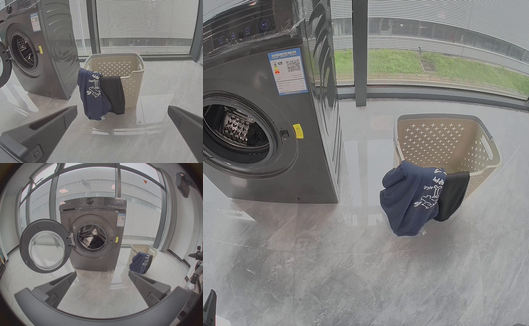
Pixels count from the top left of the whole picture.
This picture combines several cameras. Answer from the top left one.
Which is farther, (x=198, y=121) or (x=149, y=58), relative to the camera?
(x=149, y=58)

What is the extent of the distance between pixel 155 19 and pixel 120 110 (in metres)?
1.140

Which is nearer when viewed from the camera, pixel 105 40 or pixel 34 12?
pixel 34 12

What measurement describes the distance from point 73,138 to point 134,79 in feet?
1.798

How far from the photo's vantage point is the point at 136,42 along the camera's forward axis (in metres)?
1.187

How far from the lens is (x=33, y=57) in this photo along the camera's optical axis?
2.306 ft

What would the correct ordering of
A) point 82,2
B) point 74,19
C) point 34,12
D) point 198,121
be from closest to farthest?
point 198,121
point 34,12
point 82,2
point 74,19

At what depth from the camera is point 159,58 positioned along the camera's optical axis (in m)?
1.198

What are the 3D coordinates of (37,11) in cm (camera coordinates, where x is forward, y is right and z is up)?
(41.9, -38.8, 36.2)

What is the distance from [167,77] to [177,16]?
842 mm

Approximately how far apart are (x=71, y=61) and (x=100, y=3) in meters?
0.777

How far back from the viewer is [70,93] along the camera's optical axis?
90.9 centimetres

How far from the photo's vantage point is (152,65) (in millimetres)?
1141

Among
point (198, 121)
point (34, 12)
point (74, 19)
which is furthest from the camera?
point (74, 19)

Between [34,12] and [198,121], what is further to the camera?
[34,12]

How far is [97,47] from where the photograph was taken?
119.6 cm

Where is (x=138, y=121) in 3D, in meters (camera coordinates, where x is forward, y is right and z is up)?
(0.645, 0.246, -0.288)

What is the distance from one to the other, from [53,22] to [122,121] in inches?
32.59

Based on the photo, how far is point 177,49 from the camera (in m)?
1.128

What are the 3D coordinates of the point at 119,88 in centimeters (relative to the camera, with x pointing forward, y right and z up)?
(55.9, 9.9, -3.9)

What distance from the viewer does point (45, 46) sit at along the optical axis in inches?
21.91

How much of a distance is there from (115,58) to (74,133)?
0.614 meters

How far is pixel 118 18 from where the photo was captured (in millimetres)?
1022
